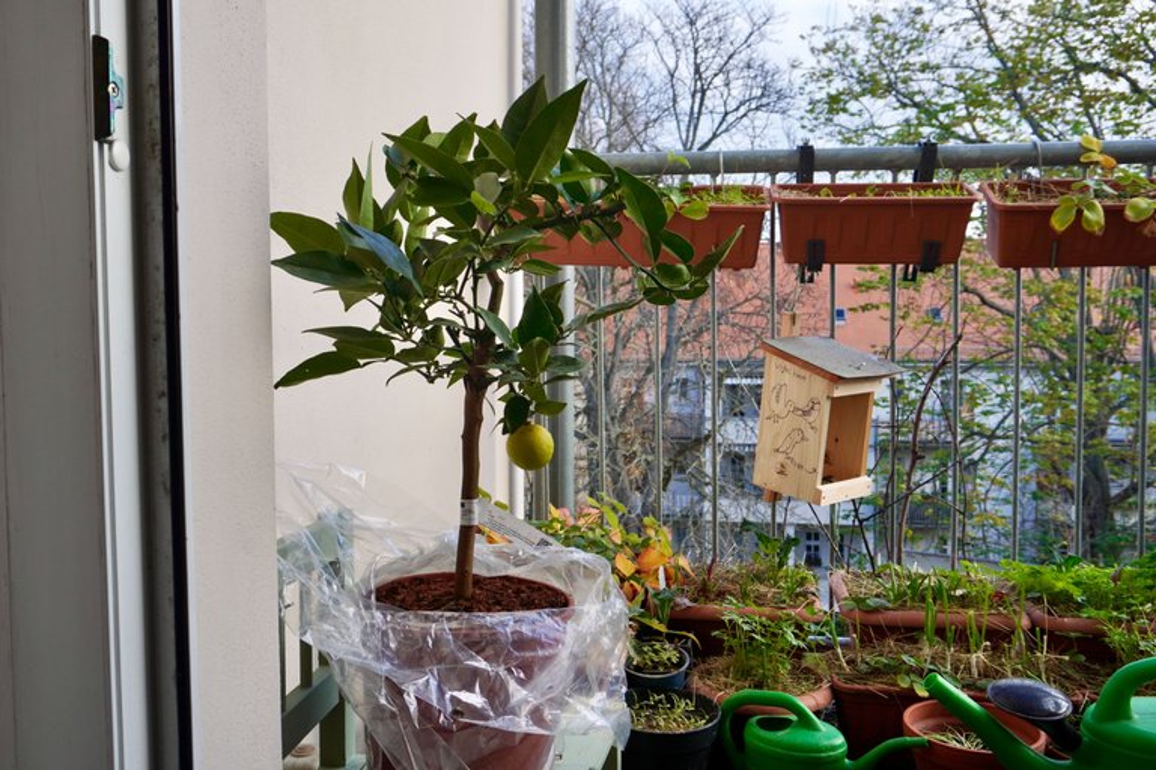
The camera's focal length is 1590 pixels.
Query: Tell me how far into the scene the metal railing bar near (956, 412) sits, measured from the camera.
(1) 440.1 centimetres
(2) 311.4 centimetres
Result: 2
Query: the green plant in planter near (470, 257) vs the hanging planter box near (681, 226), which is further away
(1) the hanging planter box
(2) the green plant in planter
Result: 1
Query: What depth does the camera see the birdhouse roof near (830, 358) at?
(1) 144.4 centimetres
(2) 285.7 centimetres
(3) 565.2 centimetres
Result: 2
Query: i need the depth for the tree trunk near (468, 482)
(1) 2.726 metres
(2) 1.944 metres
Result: 2
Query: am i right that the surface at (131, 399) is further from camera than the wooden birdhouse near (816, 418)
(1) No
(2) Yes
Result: 1
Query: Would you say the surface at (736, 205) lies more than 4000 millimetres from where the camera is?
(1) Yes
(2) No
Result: 2
